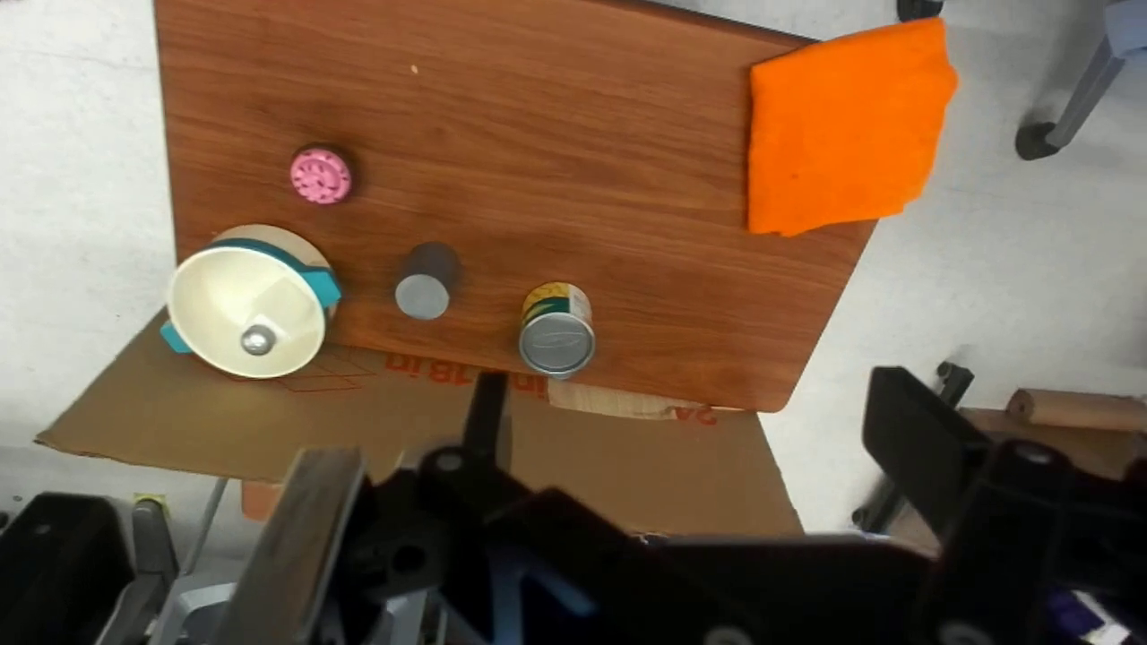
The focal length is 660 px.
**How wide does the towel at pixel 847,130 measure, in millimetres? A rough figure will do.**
155

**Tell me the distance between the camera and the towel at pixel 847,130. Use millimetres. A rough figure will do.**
527

